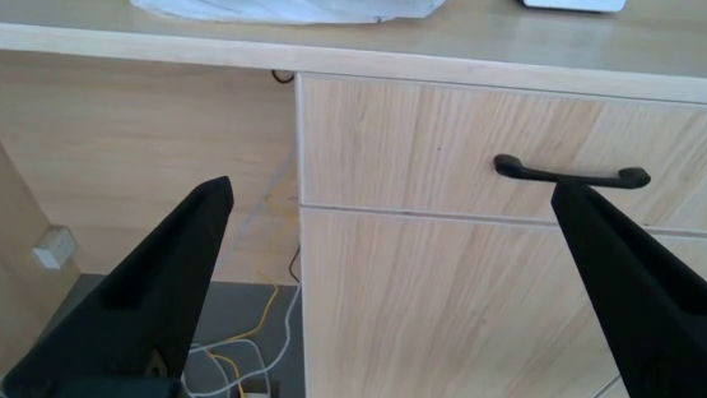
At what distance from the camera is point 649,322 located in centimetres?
8.3

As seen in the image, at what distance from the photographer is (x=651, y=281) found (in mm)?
86

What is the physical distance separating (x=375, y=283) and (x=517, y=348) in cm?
23.3

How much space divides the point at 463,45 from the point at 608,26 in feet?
0.499

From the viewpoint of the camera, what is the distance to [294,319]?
1189 millimetres

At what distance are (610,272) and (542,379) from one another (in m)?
0.591

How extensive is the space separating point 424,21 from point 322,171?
0.466ft

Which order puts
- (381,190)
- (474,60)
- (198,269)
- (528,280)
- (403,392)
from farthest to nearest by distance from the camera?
(403,392), (528,280), (381,190), (474,60), (198,269)

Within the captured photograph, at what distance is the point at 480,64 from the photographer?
27.9 cm

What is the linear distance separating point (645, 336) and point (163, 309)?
9.8cm

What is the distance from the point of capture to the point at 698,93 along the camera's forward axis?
0.287 m

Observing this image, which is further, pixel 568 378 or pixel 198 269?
pixel 568 378

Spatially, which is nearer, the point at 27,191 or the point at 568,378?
the point at 568,378

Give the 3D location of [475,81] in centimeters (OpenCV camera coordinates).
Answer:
(8.4, -8.0, 28.6)

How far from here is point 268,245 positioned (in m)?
1.160

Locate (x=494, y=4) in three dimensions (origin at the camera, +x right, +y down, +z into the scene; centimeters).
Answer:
(12.5, -17.1, 36.8)

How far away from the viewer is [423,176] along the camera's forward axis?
1.133 feet

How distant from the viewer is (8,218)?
991mm

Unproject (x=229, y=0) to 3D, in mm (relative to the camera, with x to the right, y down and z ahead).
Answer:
(-87, -140, 300)

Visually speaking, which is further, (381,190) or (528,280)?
(528,280)

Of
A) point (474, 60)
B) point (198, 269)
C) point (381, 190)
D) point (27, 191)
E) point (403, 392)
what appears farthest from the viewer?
point (27, 191)

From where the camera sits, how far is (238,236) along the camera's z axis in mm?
1146

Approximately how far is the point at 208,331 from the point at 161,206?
0.371 metres
